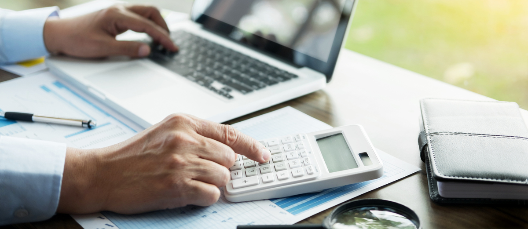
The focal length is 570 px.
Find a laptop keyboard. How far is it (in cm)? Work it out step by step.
Pixel: (217, 65)
Edges: (152, 49), (296, 77)
Size in pixels = √((296 − 152)² + (77 − 49)²) = 147 px
Physical size ≈ 17.8 cm
Distance from the camera = focal length × physical size ÷ size in pixels = 570 × 17.8 ÷ 147 = 69.0 cm
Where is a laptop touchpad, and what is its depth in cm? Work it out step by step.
Pixel: (129, 81)
Edges: (86, 79), (174, 81)
Size in pixels = √((174 − 86)² + (81 − 79)²) = 88 px
Physical size ≈ 10.1 cm
Distance from the camera = focal length × physical size ÷ size in pixels = 570 × 10.1 ÷ 88 = 65.4 cm
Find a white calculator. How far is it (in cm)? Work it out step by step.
Pixel: (306, 165)
Edges: (224, 188), (374, 150)
Size in pixels = √((374 − 224)² + (188 − 150)²) = 155 px
Physical size ≈ 13.2 cm
Distance from the camera = focal length × physical size ÷ size in pixels = 570 × 13.2 ÷ 155 = 48.5 cm
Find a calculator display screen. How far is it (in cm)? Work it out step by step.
Pixel: (336, 153)
Edges: (324, 136), (348, 169)
Size in pixels = √((348 − 324)² + (169 − 136)²) = 41 px
Physical size ≈ 3.5 cm
Distance from the camera = focal length × physical size ÷ size in pixels = 570 × 3.5 ÷ 41 = 48.7 cm
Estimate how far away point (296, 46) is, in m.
0.680
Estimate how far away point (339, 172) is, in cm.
47.3
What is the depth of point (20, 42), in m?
0.711
